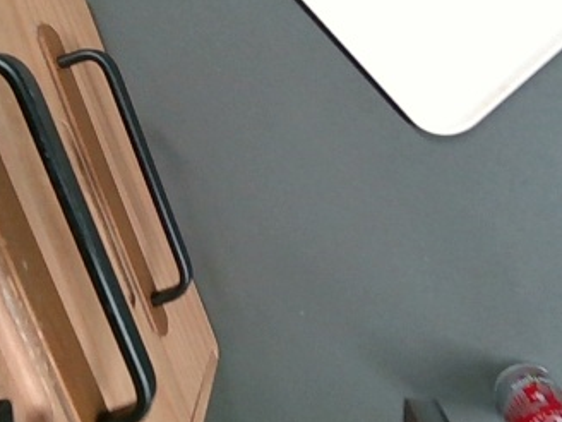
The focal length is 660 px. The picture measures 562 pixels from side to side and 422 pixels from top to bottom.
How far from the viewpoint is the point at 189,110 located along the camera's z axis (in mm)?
525

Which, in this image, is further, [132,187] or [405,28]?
[405,28]

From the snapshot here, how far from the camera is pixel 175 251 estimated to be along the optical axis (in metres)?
0.415

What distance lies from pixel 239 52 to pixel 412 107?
0.142m

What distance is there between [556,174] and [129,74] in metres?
0.349

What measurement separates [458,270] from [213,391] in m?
0.237

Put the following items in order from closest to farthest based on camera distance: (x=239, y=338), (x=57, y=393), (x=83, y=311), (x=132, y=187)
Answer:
(x=57, y=393)
(x=83, y=311)
(x=132, y=187)
(x=239, y=338)

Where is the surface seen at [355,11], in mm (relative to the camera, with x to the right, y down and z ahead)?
(56, -153, 503)

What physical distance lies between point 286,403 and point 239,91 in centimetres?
27.6

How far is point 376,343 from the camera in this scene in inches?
22.61

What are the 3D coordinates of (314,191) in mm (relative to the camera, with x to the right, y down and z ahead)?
(26, -16, 541)

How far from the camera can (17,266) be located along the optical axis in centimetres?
25.8

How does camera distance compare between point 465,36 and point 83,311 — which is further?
point 465,36

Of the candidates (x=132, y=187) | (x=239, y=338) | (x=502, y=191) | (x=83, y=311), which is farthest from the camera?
(x=239, y=338)

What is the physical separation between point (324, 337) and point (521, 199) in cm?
19.8

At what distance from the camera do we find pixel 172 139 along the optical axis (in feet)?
1.743

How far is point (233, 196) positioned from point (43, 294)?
0.282 m

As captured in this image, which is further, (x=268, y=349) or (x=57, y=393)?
(x=268, y=349)

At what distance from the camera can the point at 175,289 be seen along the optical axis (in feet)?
1.384

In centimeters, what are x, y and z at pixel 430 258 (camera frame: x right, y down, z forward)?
(12.3, 3.8, 55.5)

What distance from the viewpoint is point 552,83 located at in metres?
0.517

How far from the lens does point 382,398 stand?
58.8 cm

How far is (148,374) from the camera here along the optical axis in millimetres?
277
